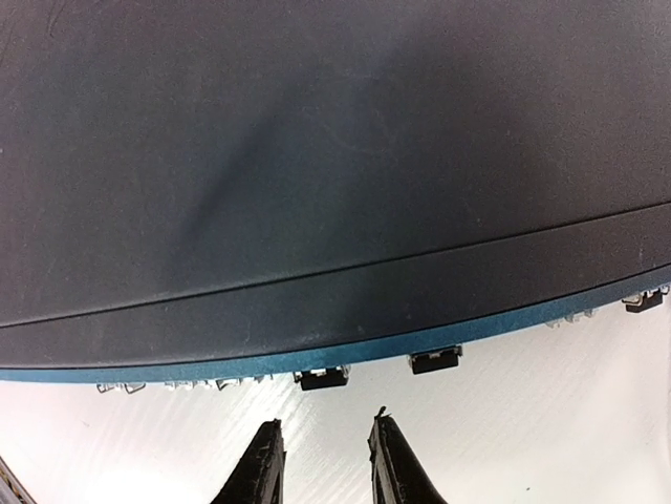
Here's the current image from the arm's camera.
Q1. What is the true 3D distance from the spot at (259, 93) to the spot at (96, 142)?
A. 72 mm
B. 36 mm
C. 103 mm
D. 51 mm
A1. D.

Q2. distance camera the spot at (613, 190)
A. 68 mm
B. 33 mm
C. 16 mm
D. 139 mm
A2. A.

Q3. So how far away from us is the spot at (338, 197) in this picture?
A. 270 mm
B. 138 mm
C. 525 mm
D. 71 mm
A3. D.

